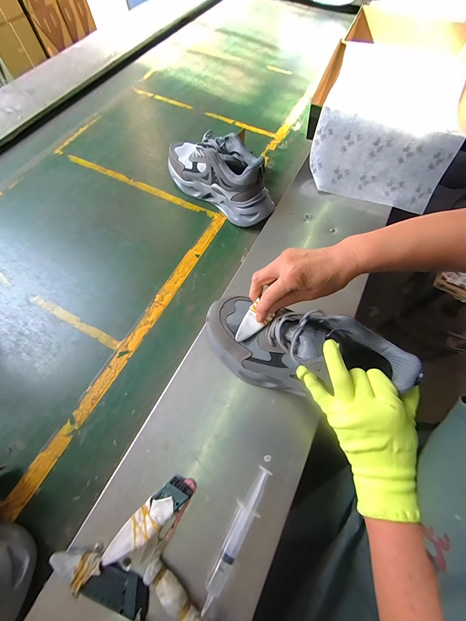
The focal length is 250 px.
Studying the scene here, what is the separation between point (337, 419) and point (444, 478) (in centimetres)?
10.2

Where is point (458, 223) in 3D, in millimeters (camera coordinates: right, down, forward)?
(275, -107, 306)

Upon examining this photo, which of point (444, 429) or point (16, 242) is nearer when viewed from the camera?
point (444, 429)

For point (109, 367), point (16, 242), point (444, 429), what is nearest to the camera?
point (444, 429)

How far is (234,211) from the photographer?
583 millimetres

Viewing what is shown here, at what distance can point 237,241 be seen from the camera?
586 millimetres

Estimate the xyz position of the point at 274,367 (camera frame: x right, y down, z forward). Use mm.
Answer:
(60, 82, 365)

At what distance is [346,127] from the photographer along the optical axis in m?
0.555

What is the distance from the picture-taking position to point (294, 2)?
3.852 ft

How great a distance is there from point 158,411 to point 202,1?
6.597 ft

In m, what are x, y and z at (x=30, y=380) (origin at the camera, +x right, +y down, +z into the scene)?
(-0.365, 0.126, 0.453)

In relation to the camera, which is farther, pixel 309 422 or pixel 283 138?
pixel 283 138

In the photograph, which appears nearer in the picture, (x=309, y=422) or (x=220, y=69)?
(x=309, y=422)

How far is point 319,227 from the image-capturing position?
55.8 centimetres

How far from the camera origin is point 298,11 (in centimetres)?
118.8

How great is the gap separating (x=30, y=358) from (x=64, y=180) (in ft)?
1.579

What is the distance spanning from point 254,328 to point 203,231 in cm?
32.9

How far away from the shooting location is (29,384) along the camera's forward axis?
1.477ft

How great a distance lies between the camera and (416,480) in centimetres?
27.1

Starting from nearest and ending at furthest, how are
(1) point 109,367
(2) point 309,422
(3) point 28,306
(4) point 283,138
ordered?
(2) point 309,422 < (1) point 109,367 < (3) point 28,306 < (4) point 283,138

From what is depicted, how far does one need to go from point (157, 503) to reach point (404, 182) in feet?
2.531

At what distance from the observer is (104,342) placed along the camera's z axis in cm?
47.9

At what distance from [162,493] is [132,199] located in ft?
2.071
